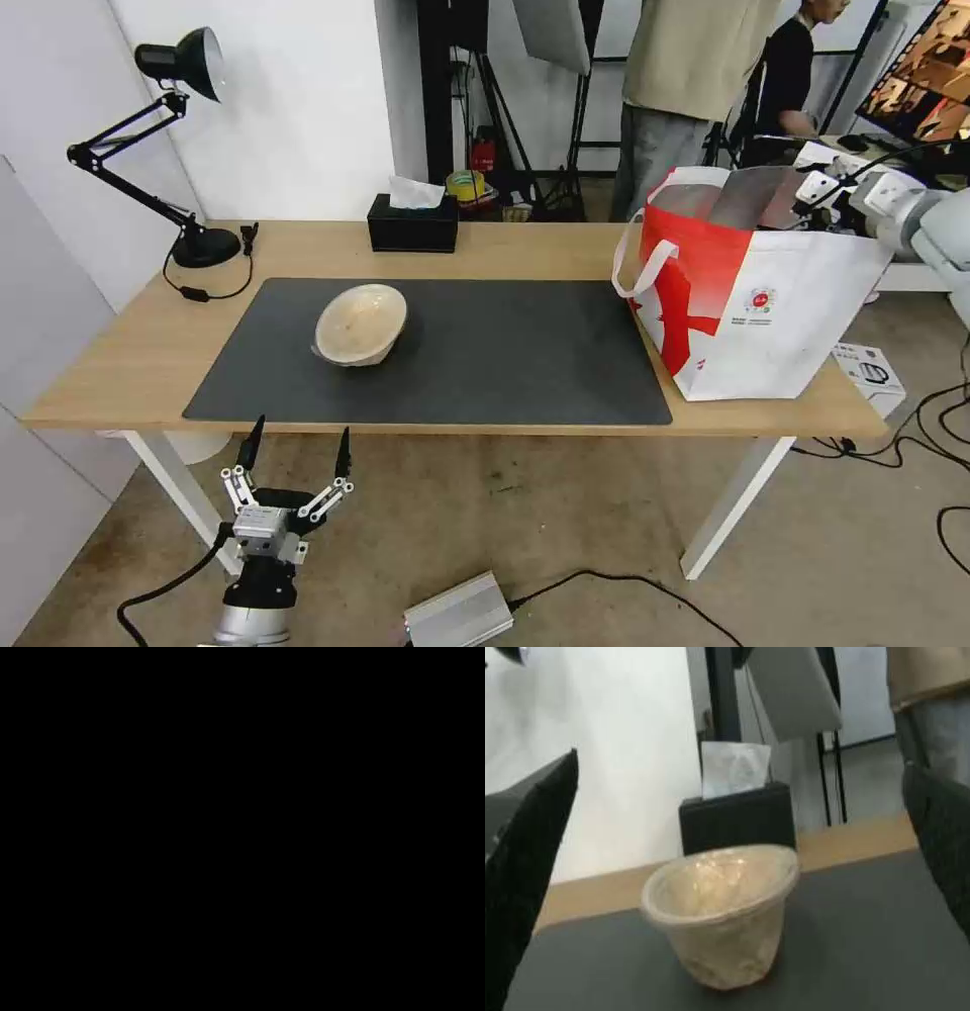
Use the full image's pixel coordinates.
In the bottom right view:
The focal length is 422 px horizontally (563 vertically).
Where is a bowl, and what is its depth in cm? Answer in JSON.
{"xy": [720, 915], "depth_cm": 31.2}
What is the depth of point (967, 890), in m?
0.103
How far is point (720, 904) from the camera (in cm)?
46.3
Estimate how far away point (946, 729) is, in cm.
125.6
